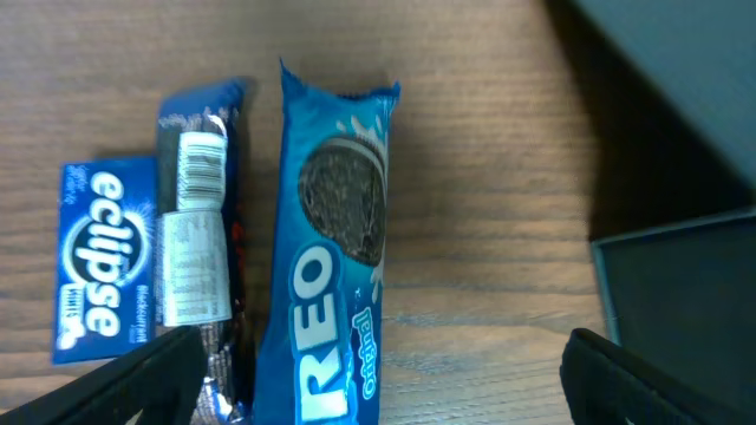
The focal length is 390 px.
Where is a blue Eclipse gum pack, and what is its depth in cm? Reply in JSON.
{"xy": [106, 202], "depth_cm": 14.6}
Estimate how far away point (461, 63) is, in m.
0.192
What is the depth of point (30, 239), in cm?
16.4
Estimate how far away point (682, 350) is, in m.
0.137
